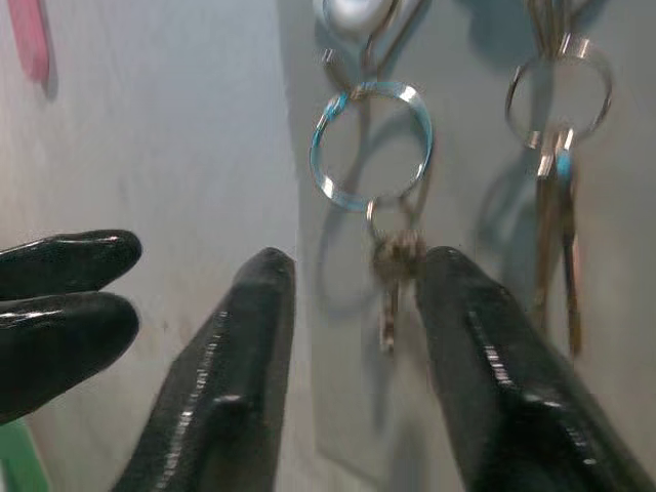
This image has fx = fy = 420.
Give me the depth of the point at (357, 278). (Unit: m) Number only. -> 0.163
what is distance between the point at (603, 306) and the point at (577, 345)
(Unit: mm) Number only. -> 13
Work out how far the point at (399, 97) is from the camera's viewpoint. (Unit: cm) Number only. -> 13.5
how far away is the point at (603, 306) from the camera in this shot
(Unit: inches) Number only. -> 3.9
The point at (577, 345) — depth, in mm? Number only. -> 106
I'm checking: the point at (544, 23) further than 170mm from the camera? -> No
